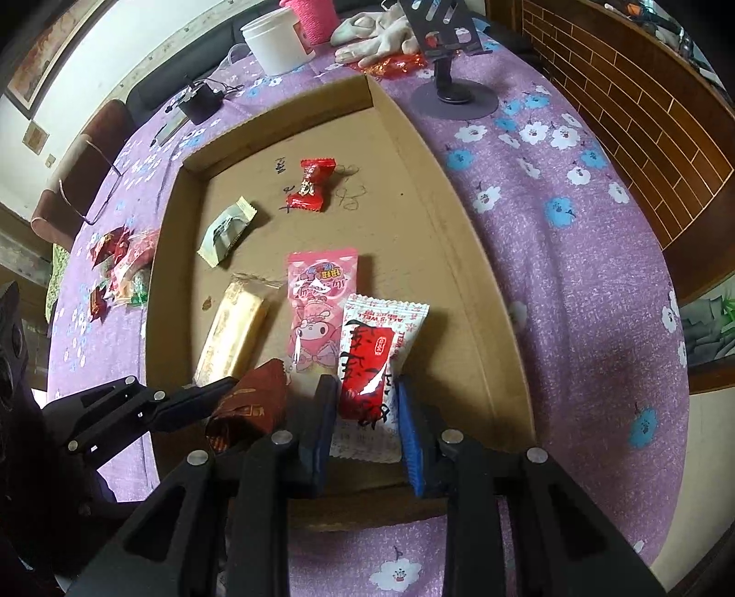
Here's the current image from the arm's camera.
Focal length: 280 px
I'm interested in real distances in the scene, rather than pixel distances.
**Based on this photo, what's the distance between point [561, 443] and point [578, 199]? A rough figure will do.**
About 147 mm.

**Depth of point [177, 190] from the viewer? A rough figure will do.**
About 210 mm.

**Verify: point [456, 155] has smaller depth from the camera than point [578, 199].**
No.

**how far away is point [594, 313] from point [177, 190]
A rough figure will do.**
About 342 mm.

**Which one is more in the foreground, point [367, 267] or point [561, 443]?**
Point [561, 443].

